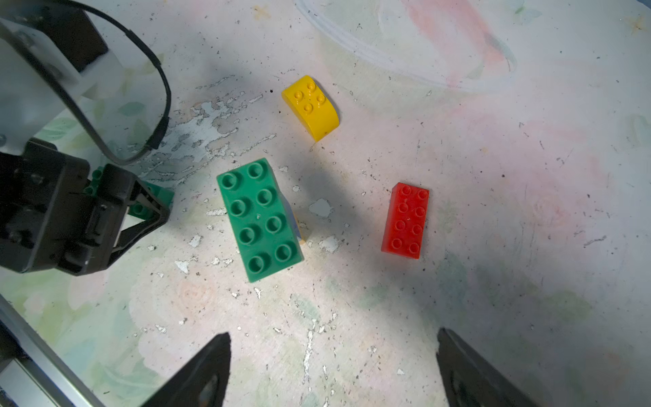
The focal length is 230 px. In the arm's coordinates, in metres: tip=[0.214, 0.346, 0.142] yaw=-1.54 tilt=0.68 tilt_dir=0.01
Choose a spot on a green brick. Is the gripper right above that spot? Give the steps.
Green brick: at (261, 218)
Spot straight below the gripper: (326, 297)
Gap right in the image ≈ -0.040 m
Gap up in the image ≈ 0.053 m
Image right, in the arm's axes = (cos(yaw), sin(yaw)) = (cos(-1.54), sin(-1.54)) = (0.031, -1.000)
Image up, in the arm's axes = (-sin(yaw), cos(yaw)) = (1.000, 0.031)
Move = gap right × image right + gap up × image up = -0.040 × (0.031, -1.000) + 0.053 × (1.000, 0.031) = (0.052, 0.042) m
Goal = tip + move = (0.214, 0.346) + (0.052, 0.042) = (0.266, 0.388) m
Length of the move = √(0.052² + 0.042²) = 0.067 m
Lined up (within 0.02 m)? 0.067 ≥ 0.02, so no
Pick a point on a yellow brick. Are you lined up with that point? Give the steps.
Yellow brick: at (303, 96)
Spot straight below the gripper: (326, 297)
Gap right in the image ≈ -0.026 m
Gap up in the image ≈ 0.185 m
Image right, in the arm's axes = (cos(yaw), sin(yaw)) = (cos(-1.54), sin(-1.54)) = (0.031, -1.000)
Image up, in the arm's axes = (-sin(yaw), cos(yaw)) = (1.000, 0.031)
Move = gap right × image right + gap up × image up = -0.026 × (0.031, -1.000) + 0.185 × (1.000, 0.031) = (0.184, 0.032) m
Goal = tip + move = (0.214, 0.346) + (0.184, 0.032) = (0.398, 0.378) m
Length of the move = √(0.184² + 0.032²) = 0.187 m
Lined up (within 0.02 m)? 0.187 ≥ 0.02, so no
